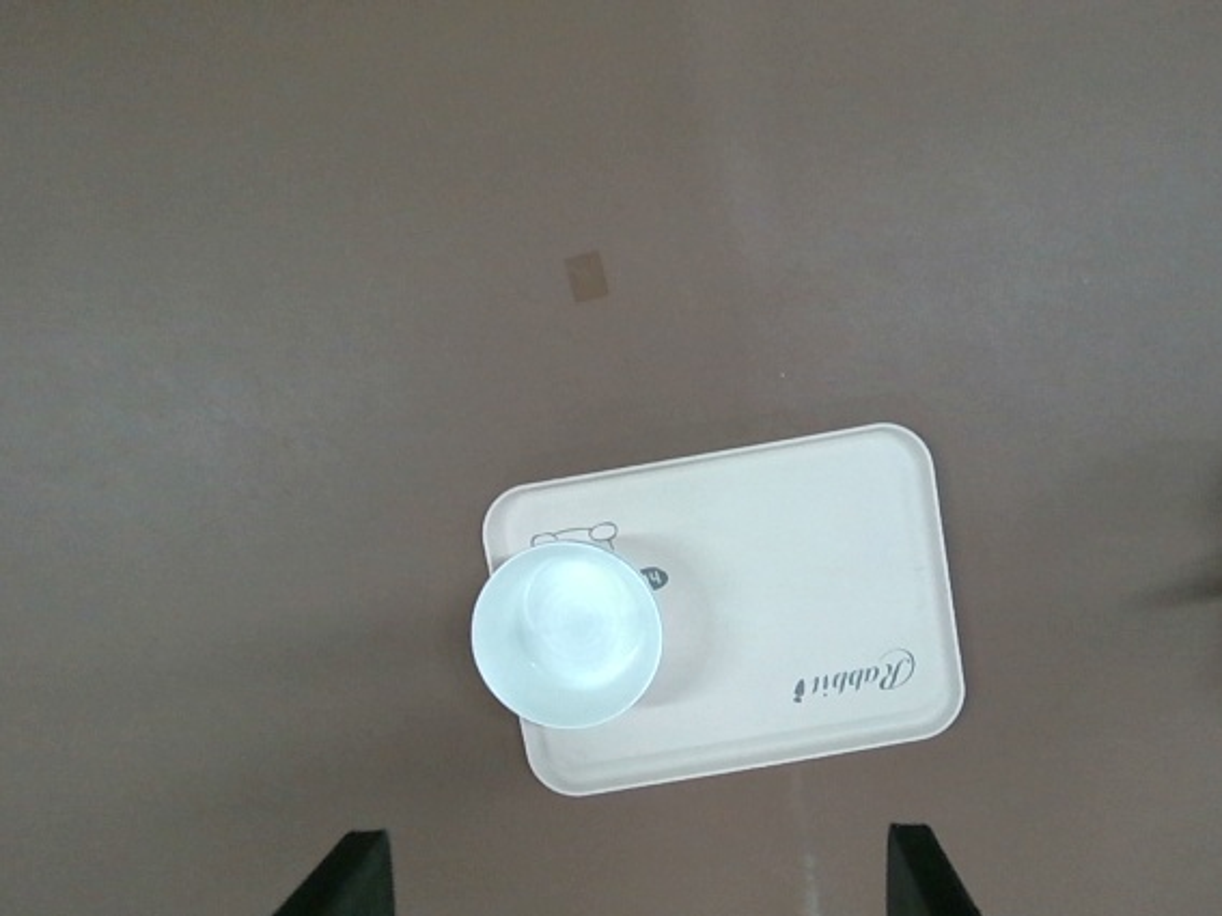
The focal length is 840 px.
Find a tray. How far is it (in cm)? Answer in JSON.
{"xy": [792, 561], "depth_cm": 57.1}
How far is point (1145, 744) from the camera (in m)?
0.585
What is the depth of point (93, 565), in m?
0.576
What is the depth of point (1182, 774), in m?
0.587
